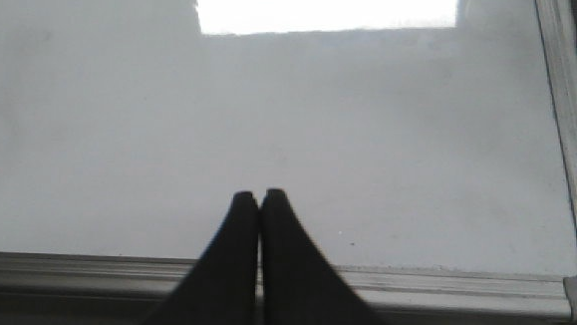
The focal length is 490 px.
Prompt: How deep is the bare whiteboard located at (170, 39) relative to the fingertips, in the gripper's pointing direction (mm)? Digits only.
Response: 203

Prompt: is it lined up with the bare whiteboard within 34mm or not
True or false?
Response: False

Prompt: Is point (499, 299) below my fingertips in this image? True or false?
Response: True

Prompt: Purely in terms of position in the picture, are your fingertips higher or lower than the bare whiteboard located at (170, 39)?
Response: Lower

